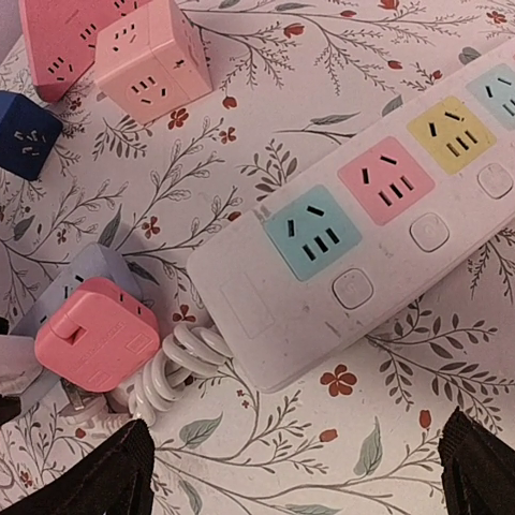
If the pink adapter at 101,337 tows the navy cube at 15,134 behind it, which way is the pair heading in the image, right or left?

right

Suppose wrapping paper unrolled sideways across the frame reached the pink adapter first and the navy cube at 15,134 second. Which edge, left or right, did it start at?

right

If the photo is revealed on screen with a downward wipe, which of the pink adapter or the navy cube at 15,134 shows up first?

the navy cube

